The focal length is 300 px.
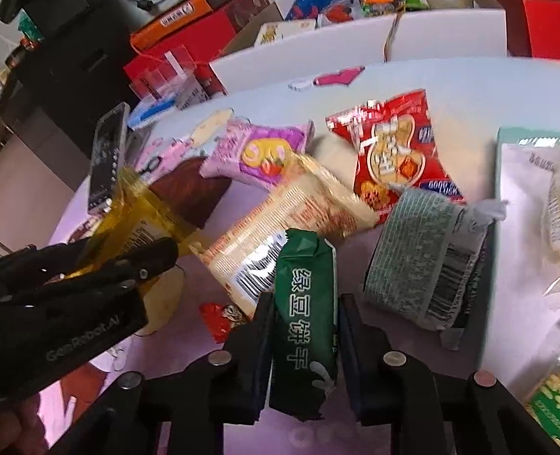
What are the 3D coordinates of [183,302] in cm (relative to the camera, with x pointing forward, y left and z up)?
(21.0, 7.2, -5.6)

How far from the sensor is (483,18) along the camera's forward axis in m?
0.215

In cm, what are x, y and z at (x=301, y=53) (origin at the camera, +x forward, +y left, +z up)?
(34.0, -2.5, 22.3)

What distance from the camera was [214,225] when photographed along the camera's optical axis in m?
0.242

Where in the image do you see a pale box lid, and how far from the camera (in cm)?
[523,151], 12.7 cm

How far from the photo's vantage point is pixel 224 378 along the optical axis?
2.90 inches

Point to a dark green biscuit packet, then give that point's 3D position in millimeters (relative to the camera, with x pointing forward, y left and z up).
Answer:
(305,318), at (106, -9, -33)

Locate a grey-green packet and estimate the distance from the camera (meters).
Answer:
(425, 259), 0.124 meters

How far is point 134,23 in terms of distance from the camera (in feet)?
2.126

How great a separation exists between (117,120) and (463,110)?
1.454ft

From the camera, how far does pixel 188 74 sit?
526 mm

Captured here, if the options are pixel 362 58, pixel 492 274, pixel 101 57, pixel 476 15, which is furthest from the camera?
pixel 101 57

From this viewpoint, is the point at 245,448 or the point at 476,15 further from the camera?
the point at 476,15

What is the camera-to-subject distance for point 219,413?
0.064m

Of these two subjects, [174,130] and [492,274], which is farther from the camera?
[174,130]

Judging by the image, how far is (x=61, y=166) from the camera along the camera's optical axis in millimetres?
661

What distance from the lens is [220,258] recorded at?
0.173 meters

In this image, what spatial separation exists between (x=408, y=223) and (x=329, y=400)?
0.098m

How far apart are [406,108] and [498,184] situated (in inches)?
3.01

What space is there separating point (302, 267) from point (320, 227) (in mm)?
46
